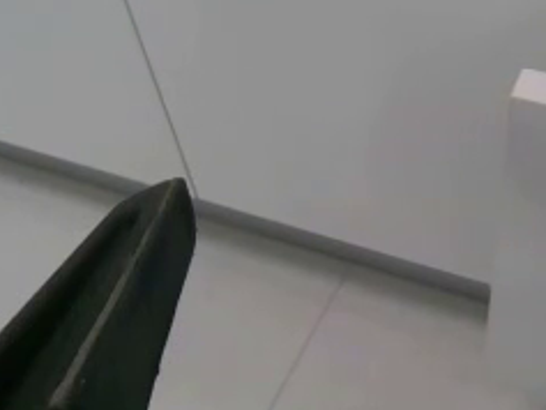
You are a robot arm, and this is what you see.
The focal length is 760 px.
Prompt: Depth to point [81, 215], please.
Response: 959 mm

Prompt: Give me the range from the camera to point [339, 120].
Response: 618 mm

Prompt: Determine whether point [28, 206] is positioned at a distance of less than 500 mm from the camera.
Response: no

